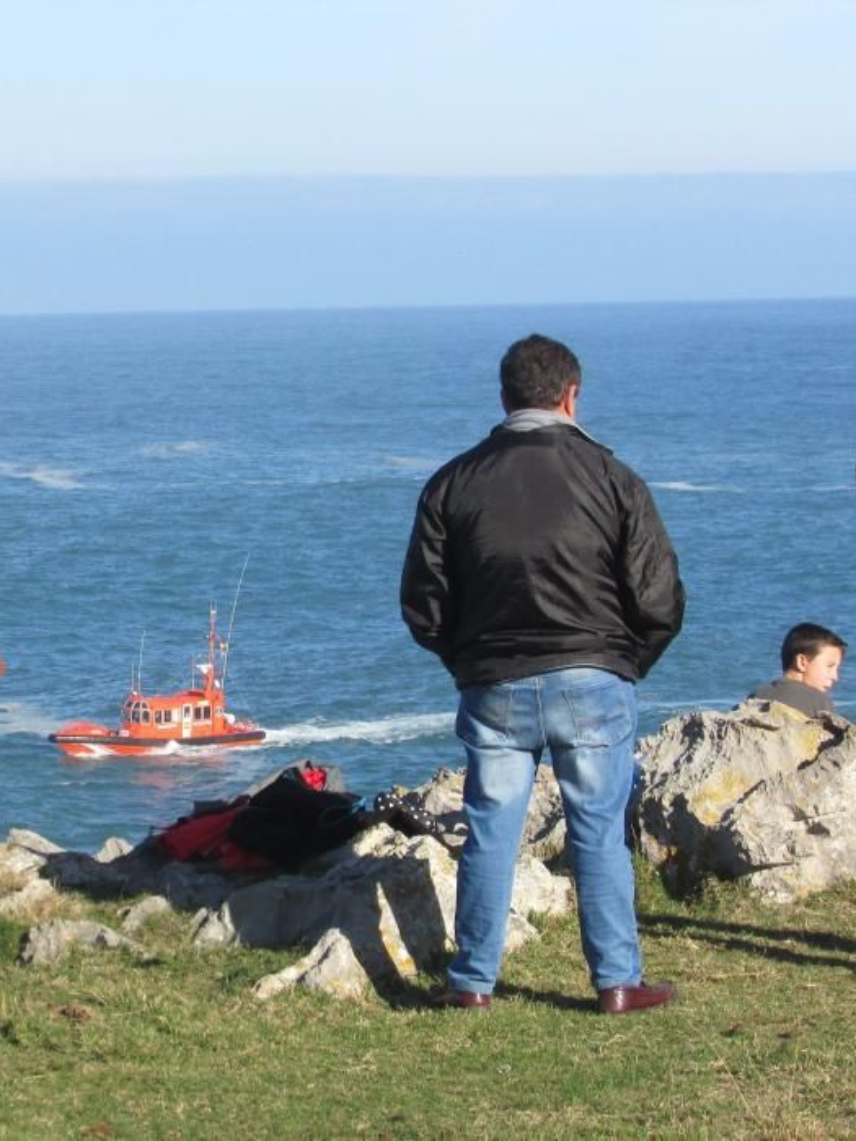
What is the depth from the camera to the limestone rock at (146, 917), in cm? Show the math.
Opposite edges: (120, 928), (169, 900)
True size across the line of sight ≈ 25.2 cm
Apparent size = √((169 − 120)² + (928 − 900)²) = 56 px
Focal length ≈ 3750 px
Depth = focal length × true size / apparent size = 3750 × 25.2 / 56 = 1687.5 cm
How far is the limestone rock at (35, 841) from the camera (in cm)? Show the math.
Opposite edges: (7, 832), (64, 851)
True size across the line of sight ≈ 34.0 cm
Apparent size = √((64 − 7)² + (851 − 832)²) = 60 px
Depth = focal length × true size / apparent size = 3750 × 34.0 / 60 = 2125.0 cm
